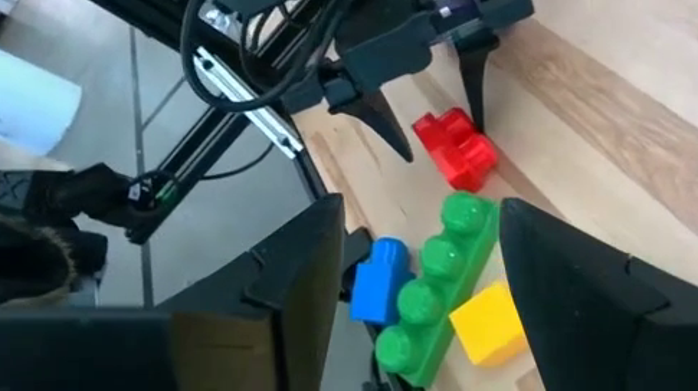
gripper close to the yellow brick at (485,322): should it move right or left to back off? Left
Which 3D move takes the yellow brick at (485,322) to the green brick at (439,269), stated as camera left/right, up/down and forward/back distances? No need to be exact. 1 inch left, then 1 inch up, then 1 inch forward
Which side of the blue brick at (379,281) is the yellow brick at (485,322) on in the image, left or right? Right
